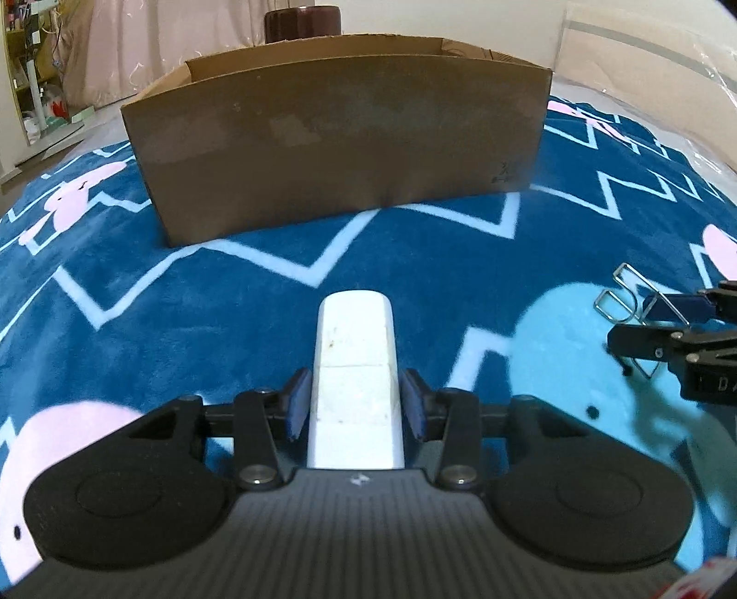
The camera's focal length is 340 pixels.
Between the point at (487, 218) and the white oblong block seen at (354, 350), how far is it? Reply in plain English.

The distance from the white oblong block seen at (354, 350) to the point at (487, 218) is 17.4cm.

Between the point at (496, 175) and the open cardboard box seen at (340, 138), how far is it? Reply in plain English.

The distance from the open cardboard box seen at (340, 138) to the point at (496, 175) is 14.7cm.

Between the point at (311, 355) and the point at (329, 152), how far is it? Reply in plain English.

The distance from the point at (329, 152) to the point at (311, 355) is 14.2cm.

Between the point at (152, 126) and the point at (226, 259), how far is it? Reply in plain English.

The distance from the point at (226, 259) to the point at (152, 126) is 10.9cm.

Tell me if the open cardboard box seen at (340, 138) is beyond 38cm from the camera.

no

